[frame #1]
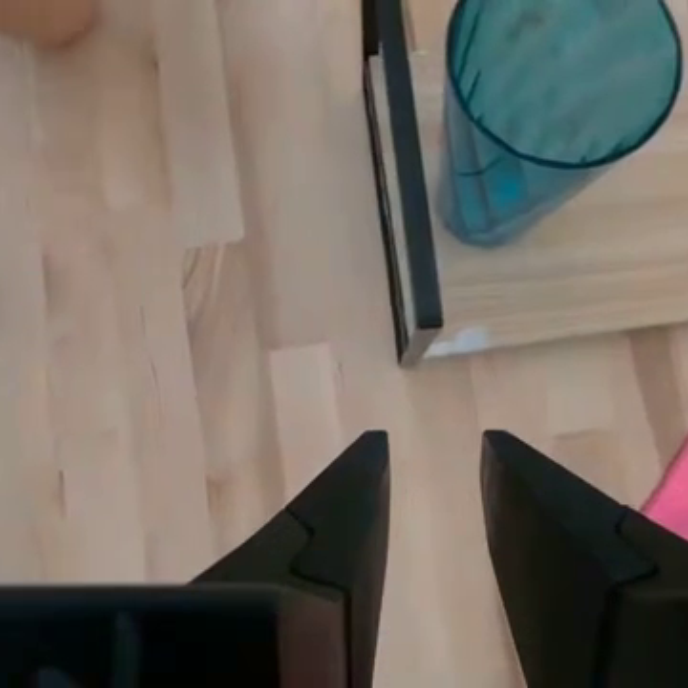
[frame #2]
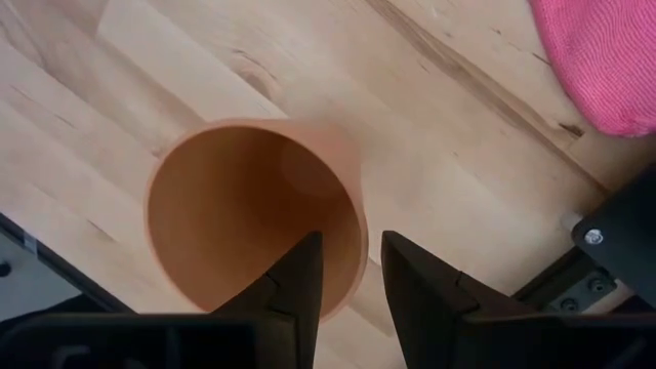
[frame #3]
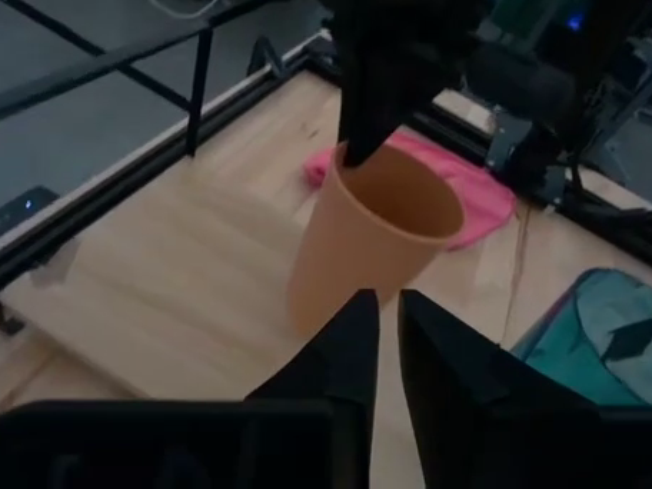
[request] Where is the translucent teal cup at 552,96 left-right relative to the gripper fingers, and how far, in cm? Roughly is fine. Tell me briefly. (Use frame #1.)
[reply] Probably 7 centimeters right.
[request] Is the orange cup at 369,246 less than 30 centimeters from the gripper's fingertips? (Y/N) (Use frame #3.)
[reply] Y
